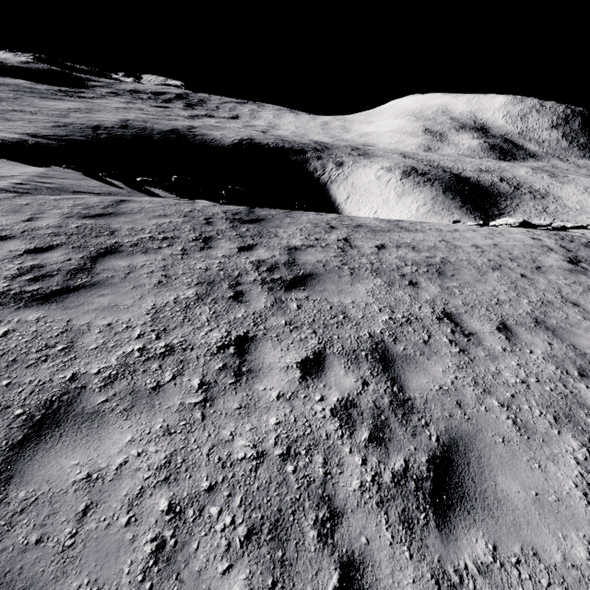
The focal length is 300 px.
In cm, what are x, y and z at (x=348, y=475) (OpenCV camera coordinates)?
(53, 176, 288)

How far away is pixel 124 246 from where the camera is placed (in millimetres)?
6477

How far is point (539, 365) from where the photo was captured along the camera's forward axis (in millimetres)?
4863

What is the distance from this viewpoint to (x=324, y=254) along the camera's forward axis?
303 inches

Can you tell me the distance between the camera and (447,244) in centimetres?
1011

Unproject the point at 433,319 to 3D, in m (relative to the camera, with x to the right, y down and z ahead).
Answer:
(2.66, 0.47, 5.66)

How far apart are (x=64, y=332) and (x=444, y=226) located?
14513 mm

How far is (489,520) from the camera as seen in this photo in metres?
2.71

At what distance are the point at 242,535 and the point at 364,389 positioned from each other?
213 cm

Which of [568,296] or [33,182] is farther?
[33,182]

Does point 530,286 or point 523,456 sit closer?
point 523,456

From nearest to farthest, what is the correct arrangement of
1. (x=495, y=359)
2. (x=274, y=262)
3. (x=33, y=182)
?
(x=495, y=359)
(x=274, y=262)
(x=33, y=182)

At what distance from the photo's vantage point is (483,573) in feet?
7.73

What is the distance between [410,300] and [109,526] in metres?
5.77

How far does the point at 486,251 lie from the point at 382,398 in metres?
8.82

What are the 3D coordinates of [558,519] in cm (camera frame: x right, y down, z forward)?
(250, 213, 280)

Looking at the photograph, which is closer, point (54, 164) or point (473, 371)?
point (473, 371)

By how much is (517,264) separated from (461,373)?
7100 mm

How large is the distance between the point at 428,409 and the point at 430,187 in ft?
274

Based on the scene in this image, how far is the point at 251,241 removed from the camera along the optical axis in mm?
7848

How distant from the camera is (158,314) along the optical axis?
15.1 feet

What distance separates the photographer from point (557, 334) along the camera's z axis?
19.2ft

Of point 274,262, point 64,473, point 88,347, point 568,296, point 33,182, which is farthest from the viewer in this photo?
point 33,182
